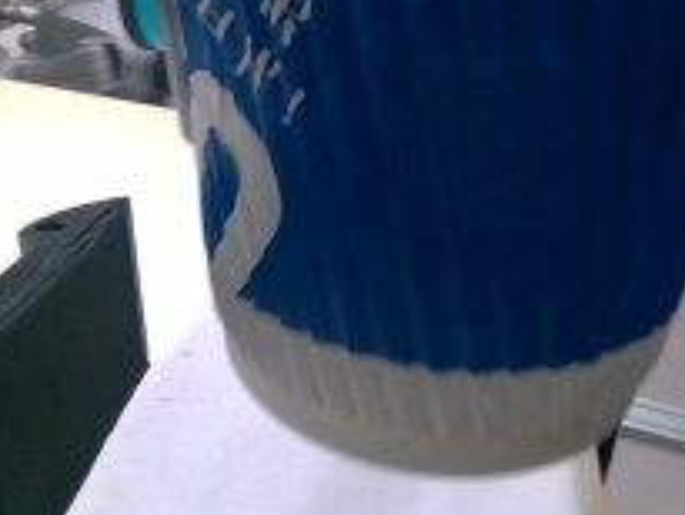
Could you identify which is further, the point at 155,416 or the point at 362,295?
the point at 155,416

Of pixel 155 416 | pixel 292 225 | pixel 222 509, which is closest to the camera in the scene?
pixel 292 225

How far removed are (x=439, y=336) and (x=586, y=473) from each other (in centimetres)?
24.5

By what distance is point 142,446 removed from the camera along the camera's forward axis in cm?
28.0

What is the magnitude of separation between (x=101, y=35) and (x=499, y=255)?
6.310 feet

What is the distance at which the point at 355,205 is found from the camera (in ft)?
0.24

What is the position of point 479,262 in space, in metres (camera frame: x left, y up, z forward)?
(-0.014, 0.000, 0.073)

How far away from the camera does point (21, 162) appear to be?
45.1 cm

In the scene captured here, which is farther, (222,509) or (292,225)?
(222,509)

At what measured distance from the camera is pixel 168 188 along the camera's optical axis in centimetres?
44.6

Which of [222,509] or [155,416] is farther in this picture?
[155,416]

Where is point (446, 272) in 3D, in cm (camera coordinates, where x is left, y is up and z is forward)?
(-1.1, -0.1, 7.4)

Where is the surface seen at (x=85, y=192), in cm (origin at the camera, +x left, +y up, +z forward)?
(15.0, 3.8, 42.9)

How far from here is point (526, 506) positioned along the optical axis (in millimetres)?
275

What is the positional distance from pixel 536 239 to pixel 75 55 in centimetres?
188.4

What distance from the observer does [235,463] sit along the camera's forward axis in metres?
0.28

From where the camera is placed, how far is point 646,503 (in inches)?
43.69

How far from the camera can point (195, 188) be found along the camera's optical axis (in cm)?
45.0

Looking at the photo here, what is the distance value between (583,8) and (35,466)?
0.220 ft

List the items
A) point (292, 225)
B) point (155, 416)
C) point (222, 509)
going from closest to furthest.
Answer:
1. point (292, 225)
2. point (222, 509)
3. point (155, 416)

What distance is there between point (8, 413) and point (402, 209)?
42 millimetres

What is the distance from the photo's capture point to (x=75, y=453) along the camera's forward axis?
82 mm

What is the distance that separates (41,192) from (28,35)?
1857 mm
